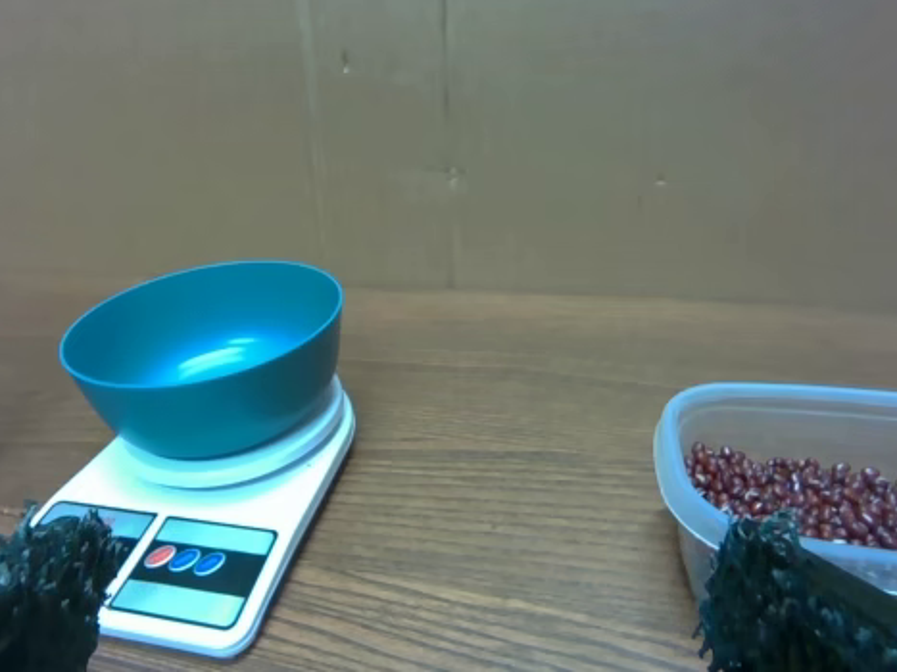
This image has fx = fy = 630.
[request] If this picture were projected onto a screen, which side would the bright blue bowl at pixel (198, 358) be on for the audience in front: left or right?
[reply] left
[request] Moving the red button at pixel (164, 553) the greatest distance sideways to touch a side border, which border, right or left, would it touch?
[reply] right
